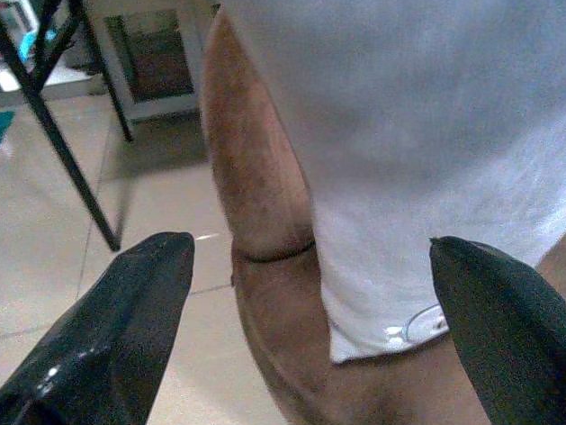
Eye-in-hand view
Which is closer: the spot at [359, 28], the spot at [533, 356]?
The spot at [533, 356]
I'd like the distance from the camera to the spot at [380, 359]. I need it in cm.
About 39.9 cm
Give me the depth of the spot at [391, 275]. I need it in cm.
About 25.5 cm
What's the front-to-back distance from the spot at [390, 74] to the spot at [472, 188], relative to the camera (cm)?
About 4.3 cm
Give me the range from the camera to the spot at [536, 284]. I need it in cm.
About 6.9 cm
